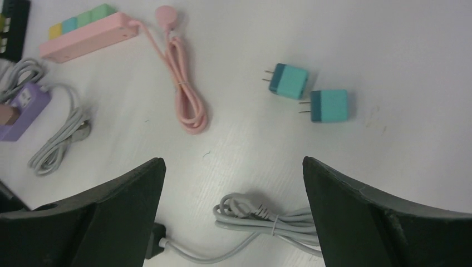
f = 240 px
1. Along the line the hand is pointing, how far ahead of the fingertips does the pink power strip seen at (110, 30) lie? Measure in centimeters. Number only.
34
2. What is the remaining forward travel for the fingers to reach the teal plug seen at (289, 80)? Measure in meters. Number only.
0.18
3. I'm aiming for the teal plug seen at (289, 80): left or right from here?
right
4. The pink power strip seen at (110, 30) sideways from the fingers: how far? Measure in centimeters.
left by 22
